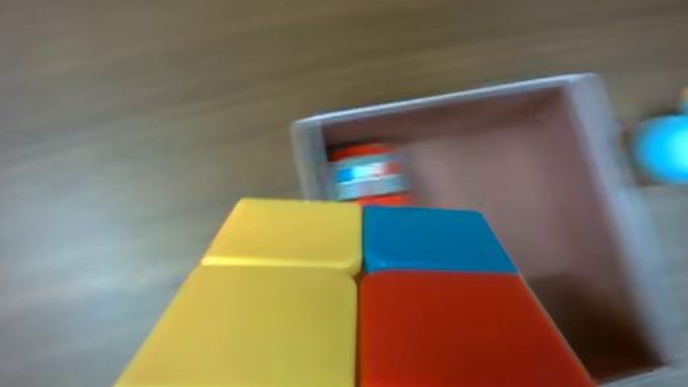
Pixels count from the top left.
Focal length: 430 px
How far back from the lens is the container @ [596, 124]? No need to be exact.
277 mm
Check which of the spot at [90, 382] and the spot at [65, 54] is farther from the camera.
the spot at [65, 54]
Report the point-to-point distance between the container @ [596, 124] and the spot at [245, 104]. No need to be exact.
264 mm
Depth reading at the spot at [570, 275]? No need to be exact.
336 mm
